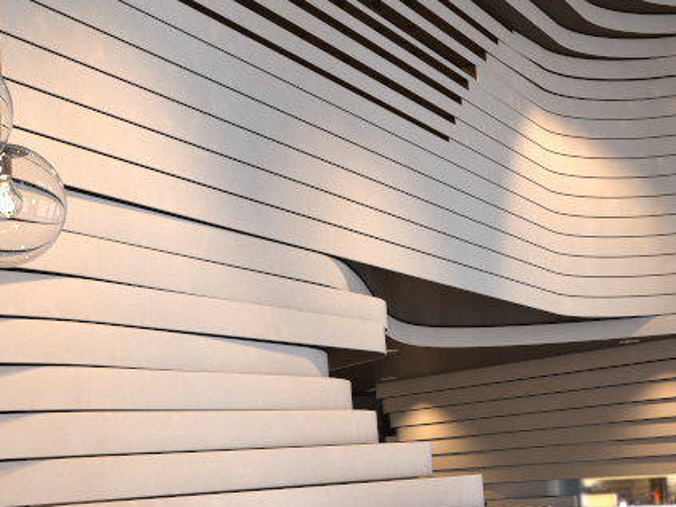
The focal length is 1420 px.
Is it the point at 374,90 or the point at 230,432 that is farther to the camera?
the point at 374,90

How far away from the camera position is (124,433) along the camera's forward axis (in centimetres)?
573

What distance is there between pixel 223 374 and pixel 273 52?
1995mm

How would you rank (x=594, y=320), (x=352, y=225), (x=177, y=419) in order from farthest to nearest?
(x=594, y=320)
(x=352, y=225)
(x=177, y=419)

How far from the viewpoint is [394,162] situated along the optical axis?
8.96m

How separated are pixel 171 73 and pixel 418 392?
33.5 feet

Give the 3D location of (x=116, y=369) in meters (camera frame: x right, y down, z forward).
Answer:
(-0.91, 0.48, 5.79)

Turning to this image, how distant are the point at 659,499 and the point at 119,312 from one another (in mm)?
9535

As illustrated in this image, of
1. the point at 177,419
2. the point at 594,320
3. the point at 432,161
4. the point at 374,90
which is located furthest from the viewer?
the point at 594,320

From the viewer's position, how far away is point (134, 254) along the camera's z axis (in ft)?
20.0

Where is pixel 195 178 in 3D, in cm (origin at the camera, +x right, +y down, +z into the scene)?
(-67, -35, 664)

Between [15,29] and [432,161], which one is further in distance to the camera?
[432,161]

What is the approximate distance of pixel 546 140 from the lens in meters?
12.3

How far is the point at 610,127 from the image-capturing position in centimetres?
1282

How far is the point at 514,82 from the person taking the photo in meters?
11.7

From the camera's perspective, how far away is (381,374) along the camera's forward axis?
15.4m

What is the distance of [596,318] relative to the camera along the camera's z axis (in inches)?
497

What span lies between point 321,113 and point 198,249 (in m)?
1.72

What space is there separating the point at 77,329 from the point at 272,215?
187 centimetres

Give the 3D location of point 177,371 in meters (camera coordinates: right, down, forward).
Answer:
(-0.70, 0.51, 6.14)

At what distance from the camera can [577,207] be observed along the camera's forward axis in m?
12.5

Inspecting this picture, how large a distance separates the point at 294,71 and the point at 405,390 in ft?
30.1

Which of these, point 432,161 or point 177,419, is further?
point 432,161
